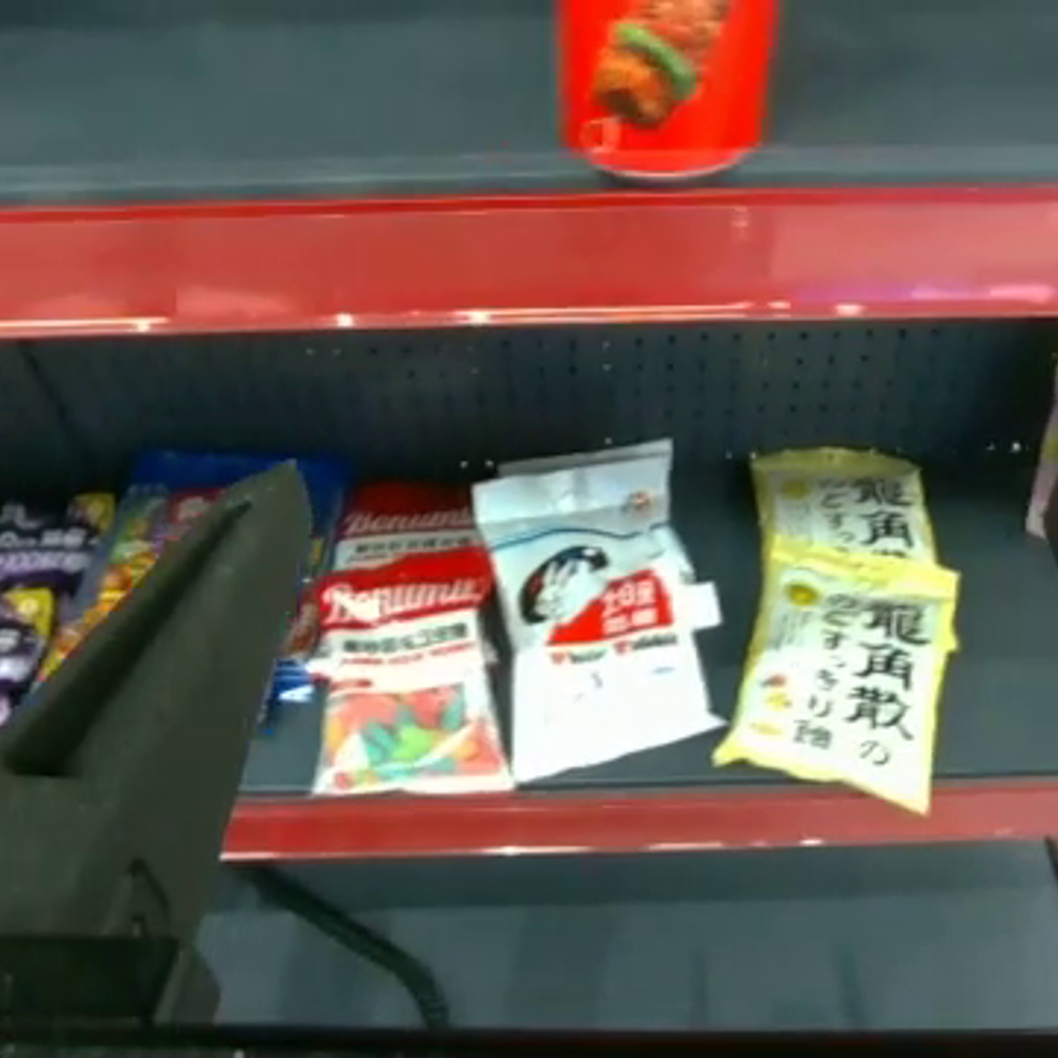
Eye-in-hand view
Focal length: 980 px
Operator: Tapping the yellow-green packet @ (856, 624) on its left edge sends it which way, toward the centre or away from the centre of the image?
Robot: away from the centre
Operator: If a finger tracing straight across the picture must touch the white packets @ (601, 612) before the yellow-green packet @ (856, 624), does it start from the left or right?
Robot: left
